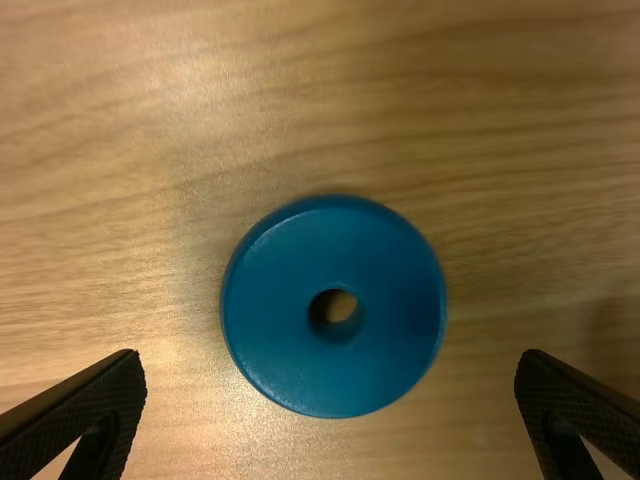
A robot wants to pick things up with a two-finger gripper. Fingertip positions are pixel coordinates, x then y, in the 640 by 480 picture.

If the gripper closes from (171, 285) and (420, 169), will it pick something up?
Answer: No

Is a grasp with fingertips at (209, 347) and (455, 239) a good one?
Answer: Yes

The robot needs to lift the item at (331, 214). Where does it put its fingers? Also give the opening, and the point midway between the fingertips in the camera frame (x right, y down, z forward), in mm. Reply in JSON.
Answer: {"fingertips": [[195, 309], [468, 285]], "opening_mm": 87, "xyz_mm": [3, 19, 124]}

